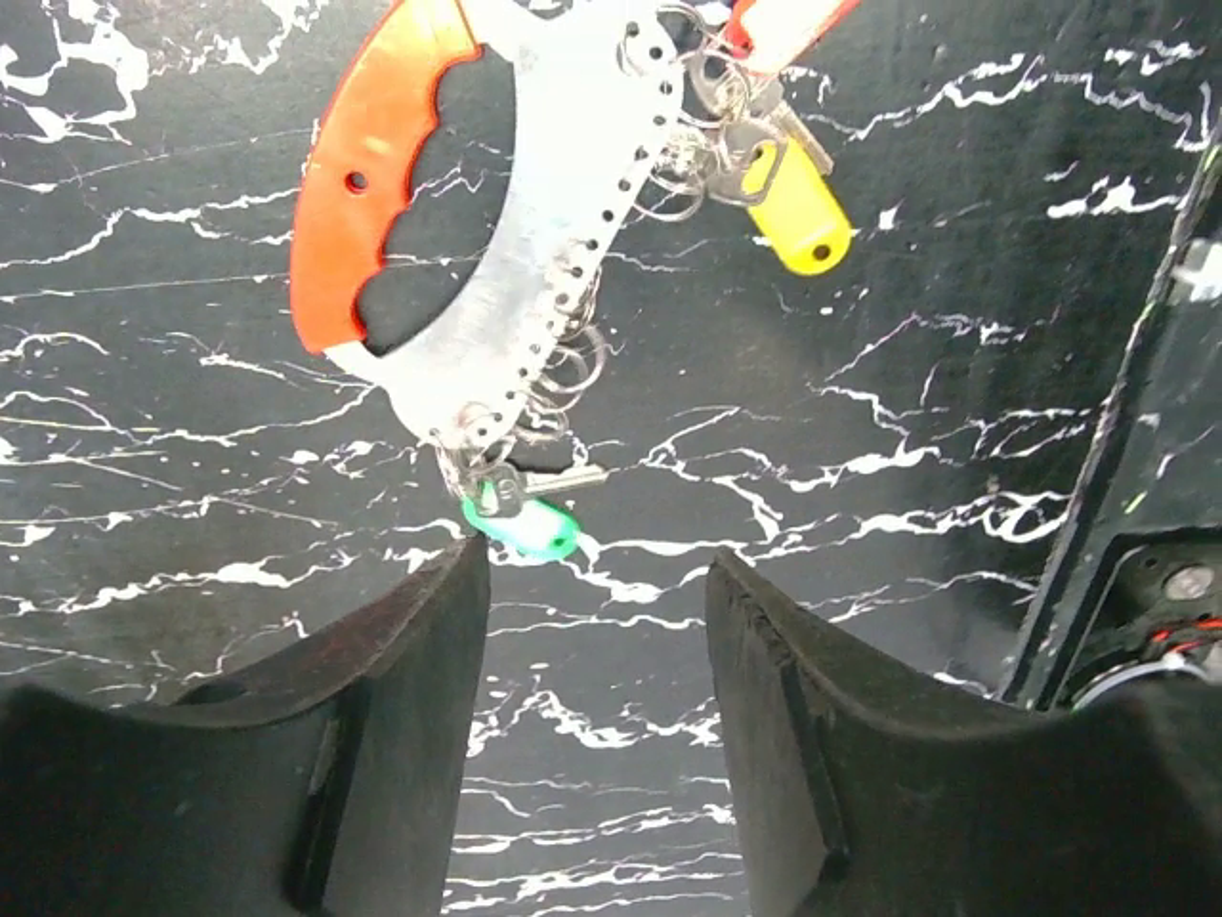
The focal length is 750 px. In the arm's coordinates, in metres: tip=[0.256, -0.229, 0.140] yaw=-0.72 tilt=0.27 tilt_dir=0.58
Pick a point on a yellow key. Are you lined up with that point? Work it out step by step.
Yellow key: pixel (799, 218)
Spot straight below the gripper: (567, 311)
Error right in the picture ≈ 0.072 m
Error up in the picture ≈ 0.031 m
Picture right, in the arm's axes = (cos(yaw), sin(yaw)) = (cos(-0.72), sin(-0.72)) = (0.752, -0.659)
Picture up, in the arm's axes = (-sin(yaw), cos(yaw)) = (0.659, 0.752)
Move = error right * picture right + error up * picture up = 0.072 * (0.752, -0.659) + 0.031 * (0.659, 0.752) = (0.075, -0.024) m
Target = tip + move = (0.256, -0.229) + (0.075, -0.024) = (0.331, -0.253) m
Length of the move = sqrt(0.075^2 + (-0.024)^2) = 0.079 m
Lined up (within 0.02 m)? 0.079 >= 0.02, so no
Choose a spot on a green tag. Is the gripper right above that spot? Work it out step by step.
Green tag: pixel (541, 533)
Spot straight below the gripper: (567, 311)
Error right in the picture ≈ -0.012 m
Error up in the picture ≈ -0.092 m
Picture right, in the arm's axes = (cos(yaw), sin(yaw)) = (cos(-0.72), sin(-0.72)) = (0.752, -0.659)
Picture up, in the arm's axes = (-sin(yaw), cos(yaw)) = (0.659, 0.752)
Move = error right * picture right + error up * picture up = -0.012 * (0.752, -0.659) + (-0.092) * (0.659, 0.752) = (-0.070, -0.061) m
Target = tip + move = (0.256, -0.229) + (-0.070, -0.061) = (0.186, -0.290) m
Length of the move = sqrt((-0.070)^2 + (-0.061)^2) = 0.093 m
Lined up (within 0.02 m)? 0.093 >= 0.02, so no
